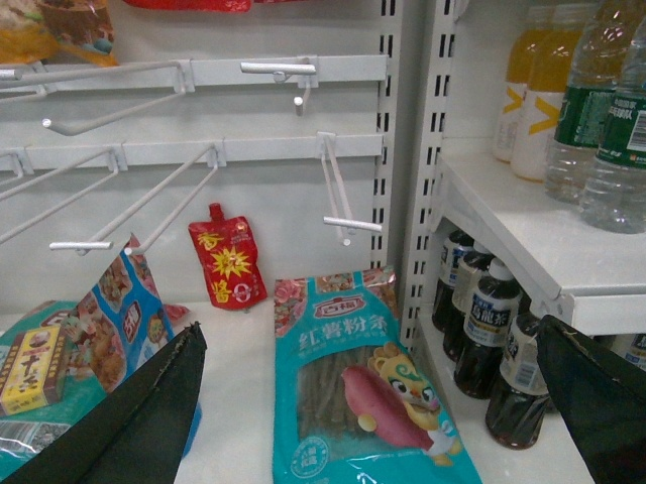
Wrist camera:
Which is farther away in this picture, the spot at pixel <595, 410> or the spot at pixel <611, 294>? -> The spot at pixel <611, 294>.
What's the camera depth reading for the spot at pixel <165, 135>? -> Around 53.8 centimetres.
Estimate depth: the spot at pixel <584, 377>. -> Around 8.4 centimetres.
